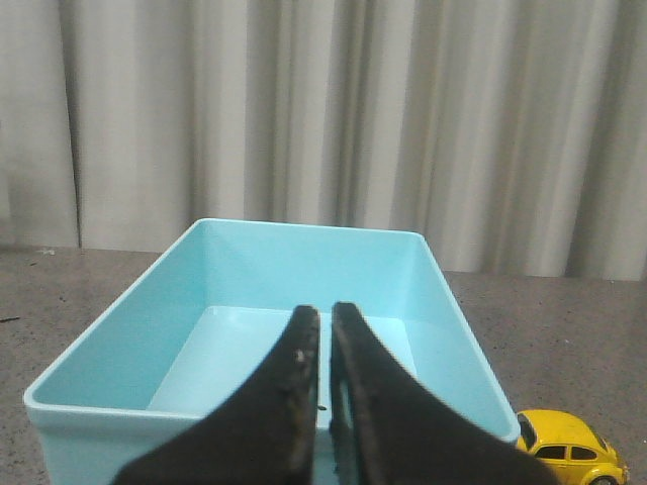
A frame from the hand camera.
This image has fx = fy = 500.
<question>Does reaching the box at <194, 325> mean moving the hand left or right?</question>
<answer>Left</answer>
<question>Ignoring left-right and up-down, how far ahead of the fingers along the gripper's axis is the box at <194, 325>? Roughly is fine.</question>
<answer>Approx. 0.34 meters</answer>
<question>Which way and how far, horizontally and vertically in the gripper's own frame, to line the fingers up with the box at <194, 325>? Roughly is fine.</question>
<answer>Left 0.13 meters / down 0.20 meters</answer>
